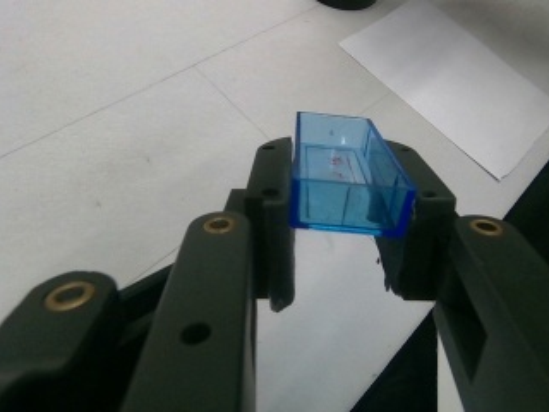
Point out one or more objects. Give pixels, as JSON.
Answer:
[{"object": "clear blue plastic box", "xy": [347, 182]}]

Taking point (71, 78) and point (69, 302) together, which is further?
point (71, 78)

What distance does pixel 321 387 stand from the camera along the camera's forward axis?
162mm

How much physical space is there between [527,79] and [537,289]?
0.942 feet

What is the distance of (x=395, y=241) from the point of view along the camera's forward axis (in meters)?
0.10

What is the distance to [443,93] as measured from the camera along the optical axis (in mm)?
255

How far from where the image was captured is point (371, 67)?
25.7 cm

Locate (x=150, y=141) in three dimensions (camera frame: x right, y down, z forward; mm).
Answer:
(-67, -35, 209)

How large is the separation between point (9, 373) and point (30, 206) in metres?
0.16

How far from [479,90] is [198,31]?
20.4 cm

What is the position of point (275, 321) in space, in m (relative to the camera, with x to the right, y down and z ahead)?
(0.001, 0.053, 0.172)

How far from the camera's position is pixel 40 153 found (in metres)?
0.20

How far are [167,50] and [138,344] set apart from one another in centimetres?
21.6

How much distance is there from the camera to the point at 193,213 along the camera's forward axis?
0.19 m

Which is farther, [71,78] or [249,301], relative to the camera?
[71,78]

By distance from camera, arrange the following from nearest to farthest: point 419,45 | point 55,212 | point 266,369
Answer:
point 266,369 → point 55,212 → point 419,45

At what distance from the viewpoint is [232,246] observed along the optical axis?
0.07m

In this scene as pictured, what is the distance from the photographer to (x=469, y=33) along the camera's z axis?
290 mm
